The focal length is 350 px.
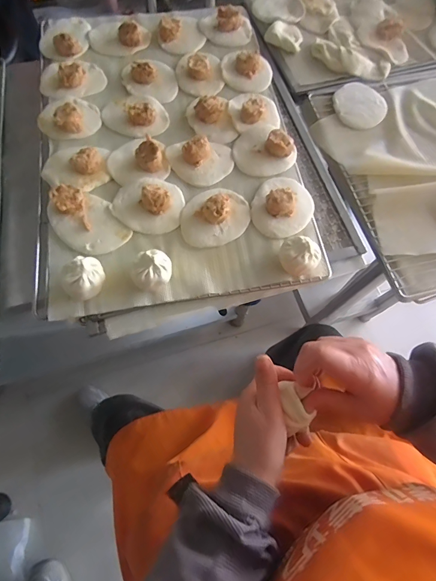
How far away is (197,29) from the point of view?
0.664 meters

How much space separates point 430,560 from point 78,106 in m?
0.681

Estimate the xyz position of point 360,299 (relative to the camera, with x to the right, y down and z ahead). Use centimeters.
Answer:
(47.9, 2.9, 117.0)

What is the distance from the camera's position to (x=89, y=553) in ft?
3.652

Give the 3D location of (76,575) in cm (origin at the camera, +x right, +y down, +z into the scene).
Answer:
(-43.4, 87.5, 106.7)

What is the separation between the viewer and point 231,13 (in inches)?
25.56

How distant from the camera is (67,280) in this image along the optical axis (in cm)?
42.3

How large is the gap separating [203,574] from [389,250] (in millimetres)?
454

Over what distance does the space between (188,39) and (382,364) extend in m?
0.664

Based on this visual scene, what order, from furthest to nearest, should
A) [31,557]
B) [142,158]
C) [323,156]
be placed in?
1. [31,557]
2. [323,156]
3. [142,158]

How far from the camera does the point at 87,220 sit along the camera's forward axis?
486mm

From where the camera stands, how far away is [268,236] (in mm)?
505

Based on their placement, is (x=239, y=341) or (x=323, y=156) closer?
(x=323, y=156)

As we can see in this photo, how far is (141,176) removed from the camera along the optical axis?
1.704 ft

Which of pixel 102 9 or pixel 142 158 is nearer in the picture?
pixel 142 158

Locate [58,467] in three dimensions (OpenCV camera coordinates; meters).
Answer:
(-0.529, 0.589, 1.160)

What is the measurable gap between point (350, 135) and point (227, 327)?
2.579 feet

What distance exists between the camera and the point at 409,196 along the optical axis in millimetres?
528

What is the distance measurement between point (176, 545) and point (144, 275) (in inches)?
10.83

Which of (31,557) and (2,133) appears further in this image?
(31,557)

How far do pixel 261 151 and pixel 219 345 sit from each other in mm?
813

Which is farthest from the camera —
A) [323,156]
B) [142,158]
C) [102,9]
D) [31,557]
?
[102,9]

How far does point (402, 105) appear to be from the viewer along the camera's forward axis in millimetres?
613
